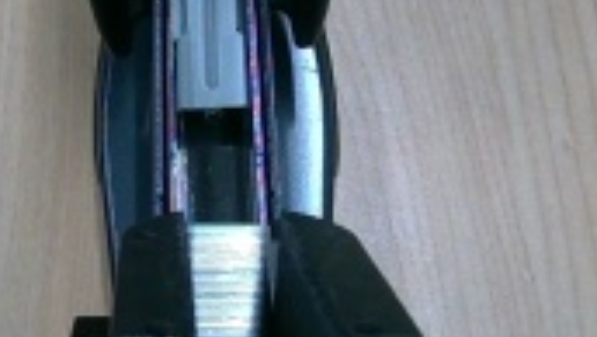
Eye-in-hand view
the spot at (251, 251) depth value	10.3 cm
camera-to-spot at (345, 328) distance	7.4 cm
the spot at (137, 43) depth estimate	15.4 cm
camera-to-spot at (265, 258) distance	10.3 cm
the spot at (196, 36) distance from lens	13.8 cm
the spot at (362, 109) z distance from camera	18.3 cm
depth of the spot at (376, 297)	8.1 cm
